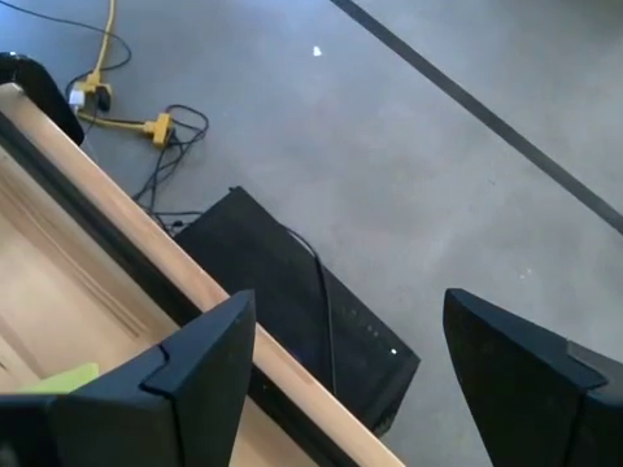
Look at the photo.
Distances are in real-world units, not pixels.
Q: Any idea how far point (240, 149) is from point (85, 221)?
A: ~1.08 m
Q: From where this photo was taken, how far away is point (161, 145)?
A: ~1.37 m
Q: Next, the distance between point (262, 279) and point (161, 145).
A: ~0.83 m
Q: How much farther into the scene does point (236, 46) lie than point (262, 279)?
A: ~0.82 m
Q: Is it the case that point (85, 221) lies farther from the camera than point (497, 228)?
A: no
